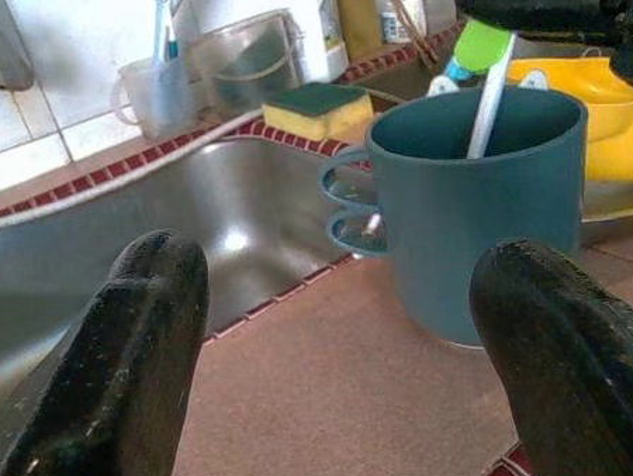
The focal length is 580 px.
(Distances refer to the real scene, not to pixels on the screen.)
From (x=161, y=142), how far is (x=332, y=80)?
0.236 metres

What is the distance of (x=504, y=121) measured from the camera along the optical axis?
254 millimetres

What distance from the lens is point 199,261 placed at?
99mm

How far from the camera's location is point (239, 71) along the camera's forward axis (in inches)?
23.34

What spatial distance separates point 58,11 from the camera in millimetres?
573

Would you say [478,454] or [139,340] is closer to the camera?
[139,340]

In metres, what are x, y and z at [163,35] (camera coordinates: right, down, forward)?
(-0.158, -0.209, 0.577)

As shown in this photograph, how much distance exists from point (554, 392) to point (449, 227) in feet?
0.473

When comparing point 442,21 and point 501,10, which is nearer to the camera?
point 501,10

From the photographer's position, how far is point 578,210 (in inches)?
9.07

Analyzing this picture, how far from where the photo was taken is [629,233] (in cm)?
30.0

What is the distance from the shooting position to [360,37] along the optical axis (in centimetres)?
77.3

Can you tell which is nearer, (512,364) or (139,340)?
(139,340)

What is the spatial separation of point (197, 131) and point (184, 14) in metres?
0.147

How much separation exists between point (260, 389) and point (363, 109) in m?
0.352

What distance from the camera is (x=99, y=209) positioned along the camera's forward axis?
56.8 cm

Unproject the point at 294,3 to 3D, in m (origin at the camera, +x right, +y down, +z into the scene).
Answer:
(-0.025, -0.269, 0.643)
